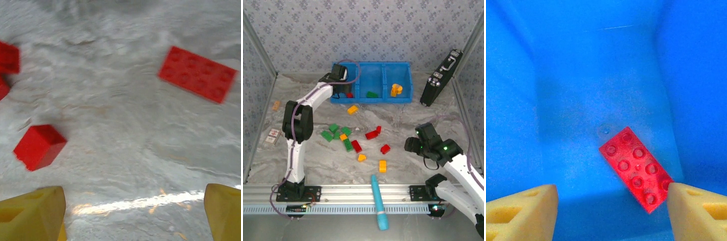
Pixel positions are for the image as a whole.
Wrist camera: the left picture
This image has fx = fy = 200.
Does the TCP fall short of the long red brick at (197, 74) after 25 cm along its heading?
No.
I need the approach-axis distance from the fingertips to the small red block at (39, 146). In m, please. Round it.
Around 0.10 m.
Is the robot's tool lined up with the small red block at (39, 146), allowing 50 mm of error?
No.
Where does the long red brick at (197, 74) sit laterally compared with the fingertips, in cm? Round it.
Right: 6 cm.
